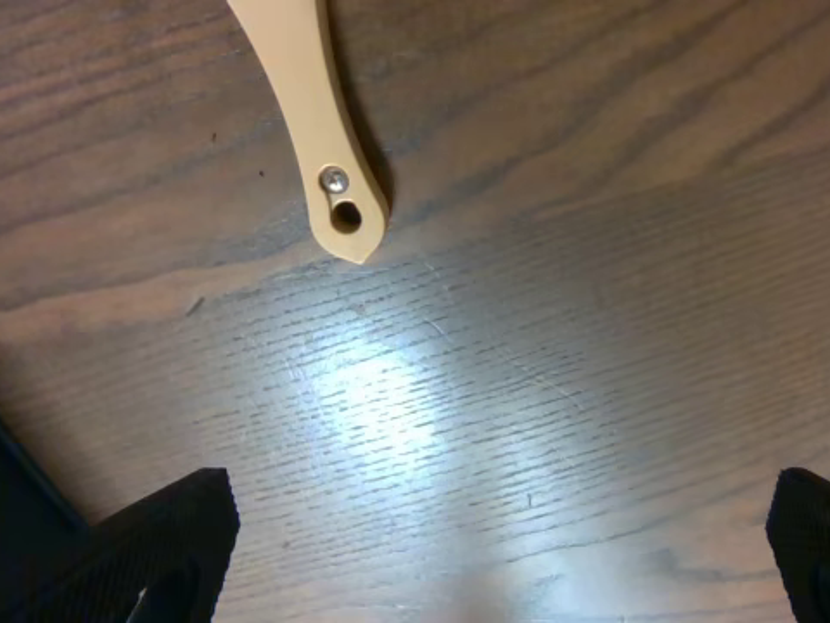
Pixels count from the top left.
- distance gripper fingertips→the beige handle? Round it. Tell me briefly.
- The distance separating the beige handle from the fingertips is 15cm.
